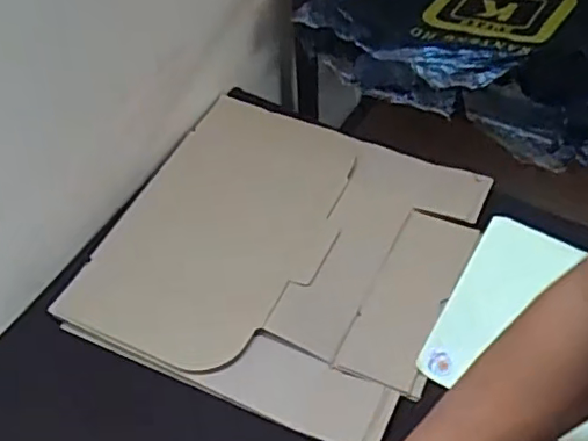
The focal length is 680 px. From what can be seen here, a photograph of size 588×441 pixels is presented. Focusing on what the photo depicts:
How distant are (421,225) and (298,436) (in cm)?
26.3

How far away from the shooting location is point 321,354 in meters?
0.630

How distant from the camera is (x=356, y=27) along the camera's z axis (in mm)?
791

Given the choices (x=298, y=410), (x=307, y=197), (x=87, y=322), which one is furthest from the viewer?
(x=307, y=197)

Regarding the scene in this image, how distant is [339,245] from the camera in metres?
0.696

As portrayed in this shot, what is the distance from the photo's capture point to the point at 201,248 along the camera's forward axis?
67.5 cm

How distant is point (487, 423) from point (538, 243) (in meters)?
0.315

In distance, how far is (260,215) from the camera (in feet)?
2.357

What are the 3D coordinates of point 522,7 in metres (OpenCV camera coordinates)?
(0.265, -0.244, 0.812)

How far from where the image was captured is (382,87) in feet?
2.600

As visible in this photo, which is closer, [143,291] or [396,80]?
[143,291]

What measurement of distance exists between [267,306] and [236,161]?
0.189m

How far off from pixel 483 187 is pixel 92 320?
433 millimetres

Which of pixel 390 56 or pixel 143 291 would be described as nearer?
pixel 143 291

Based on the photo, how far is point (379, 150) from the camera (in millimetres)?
792

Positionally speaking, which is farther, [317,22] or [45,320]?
[317,22]

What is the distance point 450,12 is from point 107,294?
51.0 centimetres

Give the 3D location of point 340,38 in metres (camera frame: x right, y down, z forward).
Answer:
(0.052, -0.201, 0.778)

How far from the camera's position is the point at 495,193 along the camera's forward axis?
748 millimetres

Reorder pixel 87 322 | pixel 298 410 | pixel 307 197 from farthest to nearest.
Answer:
pixel 307 197 > pixel 87 322 > pixel 298 410

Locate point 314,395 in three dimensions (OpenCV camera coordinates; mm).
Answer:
(19, 160, 606)

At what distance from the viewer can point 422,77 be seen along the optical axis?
0.758 m

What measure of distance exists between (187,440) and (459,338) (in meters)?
0.267
